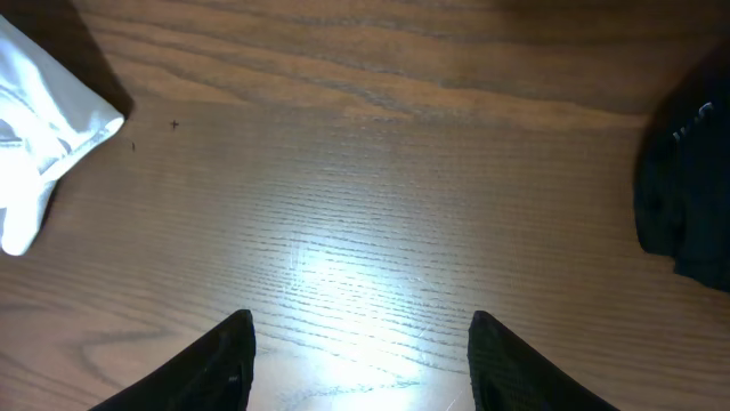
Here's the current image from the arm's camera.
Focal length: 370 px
[INFO] the cloth at 59,120 lateral offset relative to the gripper (mm; count right as positive): -201
[INFO] the black garment at 682,176 in-plane gripper correction (mm; count right and up as positive): [149, 12]
[INFO] fingertip plane to the black garment at 682,176 (mm): 90
[INFO] Aim at the cloth at 59,120 image vertical direction: up
[INFO] camera-to-cloth at 59,120 distance (mm): 243
